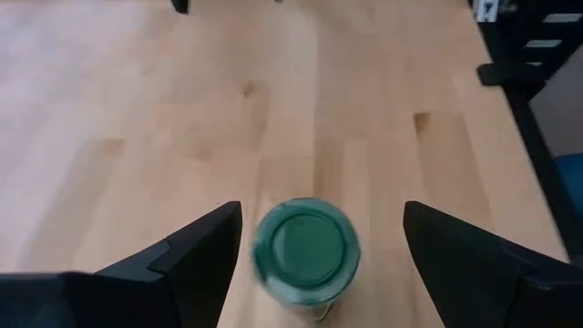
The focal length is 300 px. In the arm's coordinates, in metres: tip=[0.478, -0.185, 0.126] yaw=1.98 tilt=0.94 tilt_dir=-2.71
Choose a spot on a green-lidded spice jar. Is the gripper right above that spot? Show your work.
Green-lidded spice jar: at (305, 248)
Spot straight below the gripper: (319, 234)
Offset right in the image ≈ -0.006 m
Offset up in the image ≈ -0.005 m
Image right, in the arm's axes = (cos(yaw), sin(yaw)) = (cos(1.98), sin(1.98)) = (-0.398, 0.917)
Image up, in the arm's axes = (-sin(yaw), cos(yaw)) = (-0.917, -0.398)
Move = offset right × image right + offset up × image up = -0.006 × (-0.398, 0.917) + (-0.005) × (-0.917, -0.398) = (0.007, -0.004) m
Goal = tip + move = (0.478, -0.185) + (0.007, -0.004) = (0.485, -0.189) m
Distance to move = √(0.007² + (-0.004)²) = 0.008 m
Lined up (within 0.02 m)? 0.008 < 0.02, so yes
